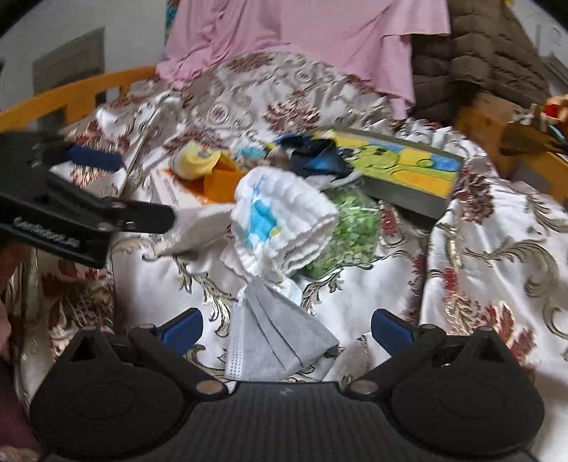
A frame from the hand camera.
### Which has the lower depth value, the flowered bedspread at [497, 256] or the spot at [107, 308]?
the spot at [107, 308]

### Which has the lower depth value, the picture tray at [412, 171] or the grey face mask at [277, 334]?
the grey face mask

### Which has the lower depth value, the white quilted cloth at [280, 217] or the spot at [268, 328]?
the spot at [268, 328]

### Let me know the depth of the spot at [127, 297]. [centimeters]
20.0 centimeters

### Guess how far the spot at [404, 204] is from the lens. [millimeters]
339 millimeters

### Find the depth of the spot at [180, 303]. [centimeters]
21.5 centimeters

